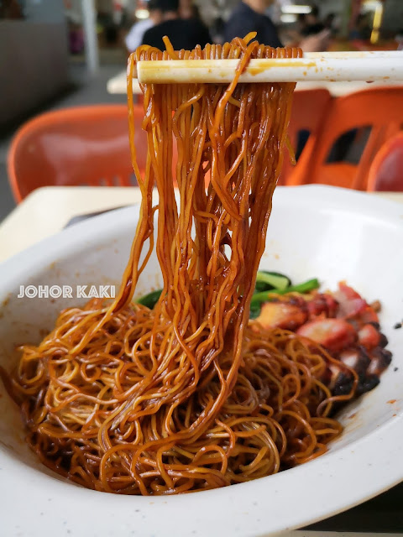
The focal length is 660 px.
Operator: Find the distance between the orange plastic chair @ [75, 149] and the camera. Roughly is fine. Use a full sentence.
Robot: In this image, the depth of the orange plastic chair @ [75, 149] is roughly 169 centimeters.
